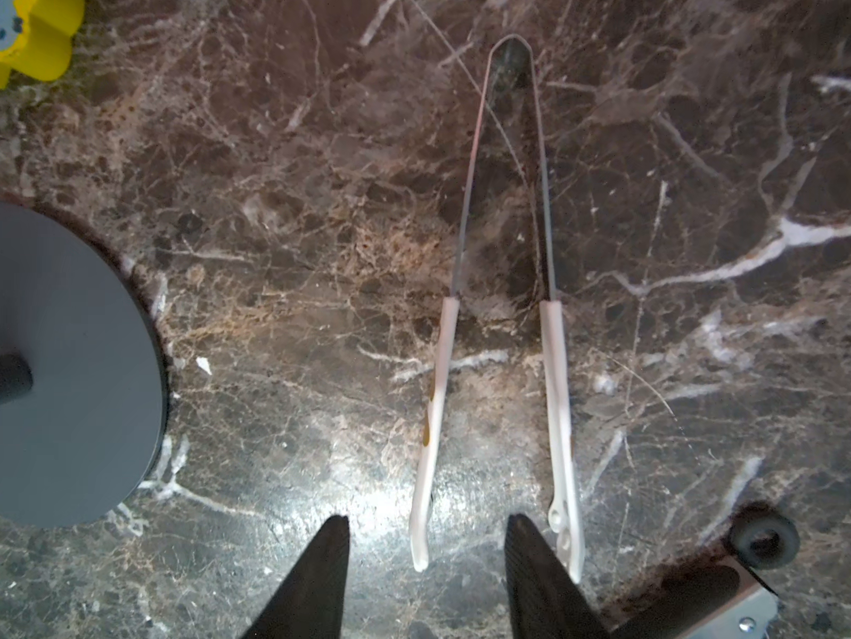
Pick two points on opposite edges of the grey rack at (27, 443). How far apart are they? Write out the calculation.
Physical size ≈ 14.0 cm
Opposite edges: (43, 214), (43, 527)
Apparent size = 527 - 214 = 313 px
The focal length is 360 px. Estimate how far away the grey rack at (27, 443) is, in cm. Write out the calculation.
Distance = focal length × physical size / apparent size = 360 × 14.0 / 313 = 16.1 cm
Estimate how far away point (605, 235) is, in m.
0.135
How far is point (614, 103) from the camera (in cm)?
12.8
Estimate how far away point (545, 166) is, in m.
0.132
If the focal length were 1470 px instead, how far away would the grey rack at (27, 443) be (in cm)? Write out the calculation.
Distance = focal length × physical size / apparent size = 1470 × 14.0 / 313 = 65.8 cm
